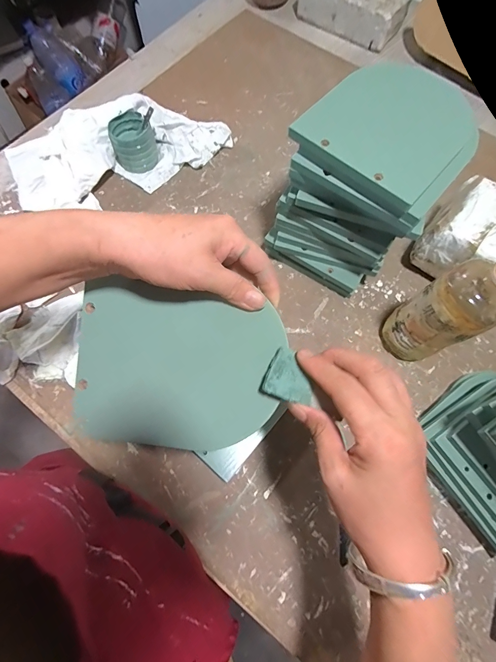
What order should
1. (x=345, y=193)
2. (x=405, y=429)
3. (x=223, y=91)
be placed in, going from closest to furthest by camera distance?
(x=405, y=429), (x=345, y=193), (x=223, y=91)

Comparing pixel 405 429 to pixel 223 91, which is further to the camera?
pixel 223 91

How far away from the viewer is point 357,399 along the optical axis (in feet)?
0.660

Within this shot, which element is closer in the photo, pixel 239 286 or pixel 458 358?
pixel 239 286

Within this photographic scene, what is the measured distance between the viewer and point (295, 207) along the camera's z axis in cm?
41.3

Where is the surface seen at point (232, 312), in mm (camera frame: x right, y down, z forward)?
(-12, -14, 259)

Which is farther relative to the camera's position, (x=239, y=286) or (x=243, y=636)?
(x=243, y=636)

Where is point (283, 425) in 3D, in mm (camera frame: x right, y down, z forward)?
(45, 120, 422)

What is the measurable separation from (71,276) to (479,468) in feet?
1.409

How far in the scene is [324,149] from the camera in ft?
1.095

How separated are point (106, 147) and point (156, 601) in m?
0.587

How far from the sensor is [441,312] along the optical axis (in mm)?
339

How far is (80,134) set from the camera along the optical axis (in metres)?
0.516

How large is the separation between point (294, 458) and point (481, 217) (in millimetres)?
381

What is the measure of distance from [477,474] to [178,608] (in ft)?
1.056

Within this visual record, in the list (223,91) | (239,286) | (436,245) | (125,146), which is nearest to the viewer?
(239,286)

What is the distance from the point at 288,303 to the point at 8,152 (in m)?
0.564

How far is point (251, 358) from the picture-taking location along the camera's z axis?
261 mm

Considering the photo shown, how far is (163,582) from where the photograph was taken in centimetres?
22.2

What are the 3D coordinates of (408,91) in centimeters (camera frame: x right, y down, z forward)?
(17.4, -26.0, 36.1)

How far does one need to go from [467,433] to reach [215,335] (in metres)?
0.292

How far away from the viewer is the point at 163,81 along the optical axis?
0.656m

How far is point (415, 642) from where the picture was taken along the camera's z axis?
0.184m
